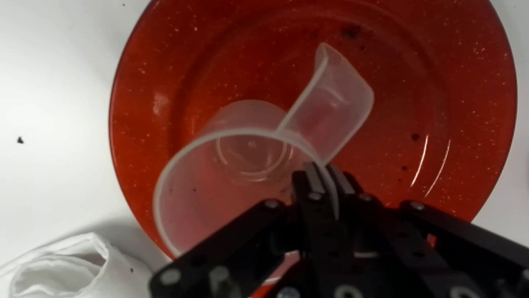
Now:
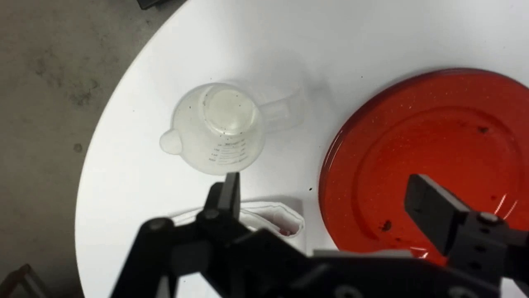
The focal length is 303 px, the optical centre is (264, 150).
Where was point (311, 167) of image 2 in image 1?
hidden
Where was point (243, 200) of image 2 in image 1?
[55, 241]
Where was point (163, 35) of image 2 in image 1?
out of view
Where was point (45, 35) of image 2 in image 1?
out of view
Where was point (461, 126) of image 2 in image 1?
[308, 35]
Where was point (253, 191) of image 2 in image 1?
[63, 225]
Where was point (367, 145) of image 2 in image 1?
[158, 114]
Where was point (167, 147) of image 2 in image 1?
out of view
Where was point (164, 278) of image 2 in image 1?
on the gripper
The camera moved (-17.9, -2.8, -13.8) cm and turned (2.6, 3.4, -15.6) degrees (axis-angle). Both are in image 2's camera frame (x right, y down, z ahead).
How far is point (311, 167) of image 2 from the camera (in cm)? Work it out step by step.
Match in image 1: hidden, so can't triangulate
Depth by eye ~ 36.2 cm
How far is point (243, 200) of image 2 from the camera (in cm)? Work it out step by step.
Match in image 1: (55, 241)
Lens distortion: small
Corrected for the turn = (55, 241) rotated by (-2.6, -3.4, 15.6) degrees = (5, 195)
Parallax in x = 5 - 243 = -238 px
Pixels from centre = 5 - 264 = -259 px
Depth = (focal length * move right - pixels from centre * move ahead) / parallax = (303 * (-17.9) - (-259) * (-13.8)) / (-238) = (-5423.7 - 3574.2) / (-238) = -8997.9 / (-238) = 37.8 cm
